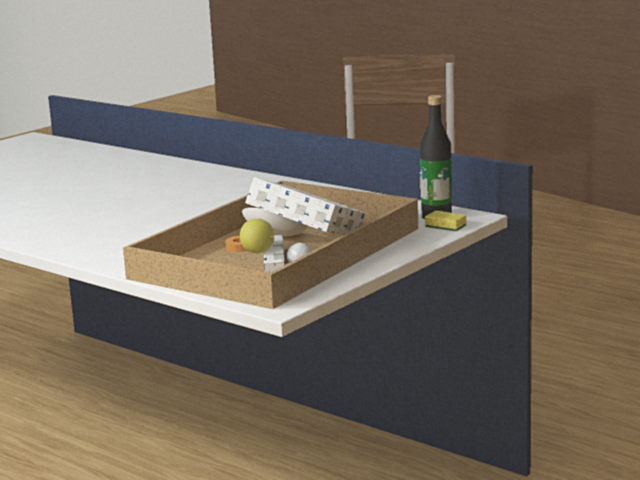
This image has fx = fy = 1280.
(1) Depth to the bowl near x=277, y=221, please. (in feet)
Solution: 9.7
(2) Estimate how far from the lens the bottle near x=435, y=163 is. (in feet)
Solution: 10.1
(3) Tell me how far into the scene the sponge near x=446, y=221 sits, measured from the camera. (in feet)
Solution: 10.0
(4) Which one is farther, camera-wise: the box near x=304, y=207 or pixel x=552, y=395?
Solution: pixel x=552, y=395
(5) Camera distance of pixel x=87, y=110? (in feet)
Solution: 13.7
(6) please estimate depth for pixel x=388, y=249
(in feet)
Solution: 9.6
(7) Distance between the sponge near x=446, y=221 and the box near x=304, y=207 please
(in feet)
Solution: 1.4
